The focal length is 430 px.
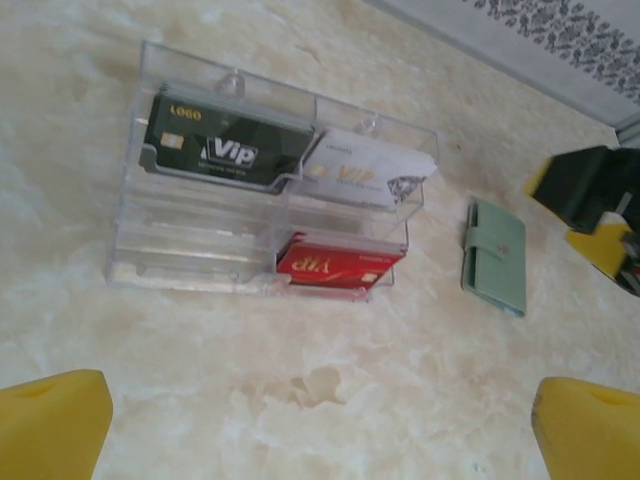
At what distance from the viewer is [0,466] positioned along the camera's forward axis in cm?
6.4

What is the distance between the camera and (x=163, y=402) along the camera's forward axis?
0.251 meters

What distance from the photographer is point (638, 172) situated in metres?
0.289

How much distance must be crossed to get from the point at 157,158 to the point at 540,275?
42.4cm

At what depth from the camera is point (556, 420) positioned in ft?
0.281

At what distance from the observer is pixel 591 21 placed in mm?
568

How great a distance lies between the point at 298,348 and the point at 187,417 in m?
0.087

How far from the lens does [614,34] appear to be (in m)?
0.588

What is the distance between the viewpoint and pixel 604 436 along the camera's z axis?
72 mm

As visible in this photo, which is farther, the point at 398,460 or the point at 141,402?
the point at 398,460

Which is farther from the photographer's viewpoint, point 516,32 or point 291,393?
point 516,32

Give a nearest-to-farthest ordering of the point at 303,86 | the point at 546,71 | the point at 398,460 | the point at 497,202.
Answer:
1. the point at 398,460
2. the point at 303,86
3. the point at 497,202
4. the point at 546,71

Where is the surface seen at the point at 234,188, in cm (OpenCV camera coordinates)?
(-5.4, -3.2, 26.9)

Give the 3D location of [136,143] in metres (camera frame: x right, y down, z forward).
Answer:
(-0.100, -0.053, 0.232)

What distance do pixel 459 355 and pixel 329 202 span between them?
0.190 metres

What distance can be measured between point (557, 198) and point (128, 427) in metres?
0.319

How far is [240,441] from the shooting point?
0.867 ft
